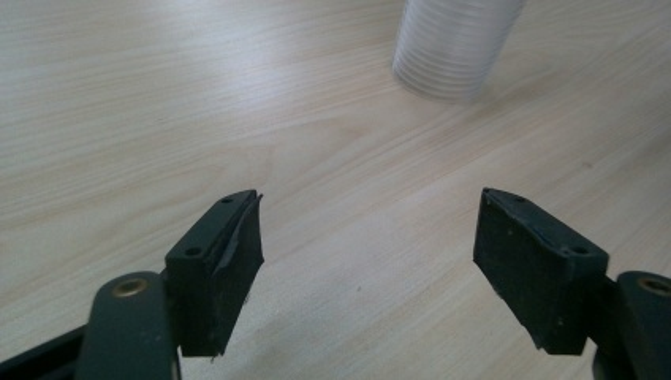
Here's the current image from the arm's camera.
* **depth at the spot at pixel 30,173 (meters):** 0.17
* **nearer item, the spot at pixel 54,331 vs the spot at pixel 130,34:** spot at pixel 54,331
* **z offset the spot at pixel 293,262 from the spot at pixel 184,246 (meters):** 0.09
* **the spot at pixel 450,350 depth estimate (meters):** 0.14
